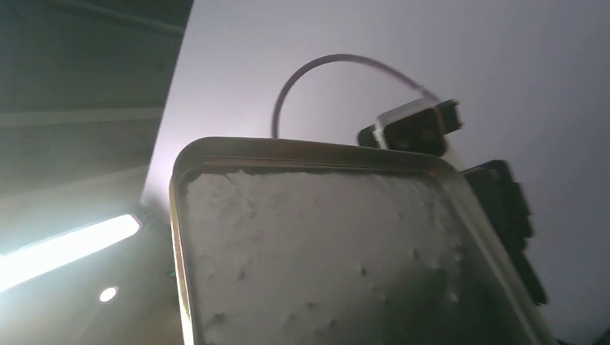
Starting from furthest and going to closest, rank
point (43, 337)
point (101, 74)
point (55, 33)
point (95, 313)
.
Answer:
1. point (95, 313)
2. point (43, 337)
3. point (101, 74)
4. point (55, 33)

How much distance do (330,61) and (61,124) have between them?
8.248ft

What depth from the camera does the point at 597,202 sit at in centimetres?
57.0

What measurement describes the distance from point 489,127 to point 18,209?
2971 millimetres

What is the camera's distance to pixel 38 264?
651 mm

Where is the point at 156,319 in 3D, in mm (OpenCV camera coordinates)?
(-1459, 1439, 3365)

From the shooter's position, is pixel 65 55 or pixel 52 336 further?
pixel 52 336

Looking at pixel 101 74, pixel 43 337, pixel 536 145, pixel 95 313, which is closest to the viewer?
pixel 536 145

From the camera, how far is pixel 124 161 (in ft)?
10.133

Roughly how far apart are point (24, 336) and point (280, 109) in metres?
3.330

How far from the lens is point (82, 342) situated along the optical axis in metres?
3.120

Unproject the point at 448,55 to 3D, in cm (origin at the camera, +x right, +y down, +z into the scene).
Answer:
(24.4, -20.0, 61.1)

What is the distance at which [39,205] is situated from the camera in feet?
8.327

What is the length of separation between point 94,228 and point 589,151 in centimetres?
97.8

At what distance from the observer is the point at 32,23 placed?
2.117 m

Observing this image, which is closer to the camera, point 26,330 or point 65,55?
point 65,55

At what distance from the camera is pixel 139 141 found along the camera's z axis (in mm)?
3144

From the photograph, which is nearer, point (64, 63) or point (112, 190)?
point (64, 63)

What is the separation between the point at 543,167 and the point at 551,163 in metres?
0.013

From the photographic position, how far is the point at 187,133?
0.846 m

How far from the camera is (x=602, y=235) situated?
1.887 ft

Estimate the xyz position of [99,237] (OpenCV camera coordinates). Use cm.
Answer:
(-47.6, 15.1, 79.4)

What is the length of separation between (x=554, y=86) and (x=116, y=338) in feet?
12.925
